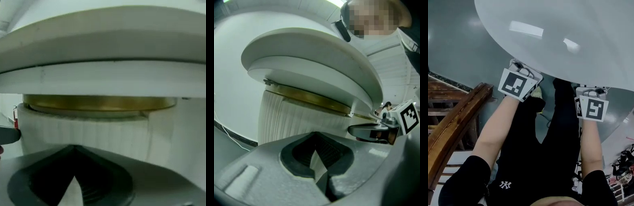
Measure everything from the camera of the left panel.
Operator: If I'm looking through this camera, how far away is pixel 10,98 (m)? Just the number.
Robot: 1.60
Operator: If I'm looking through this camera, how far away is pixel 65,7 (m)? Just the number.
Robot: 0.75
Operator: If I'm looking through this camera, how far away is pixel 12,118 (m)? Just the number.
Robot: 1.62
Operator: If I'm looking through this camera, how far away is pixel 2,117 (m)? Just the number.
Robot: 1.90
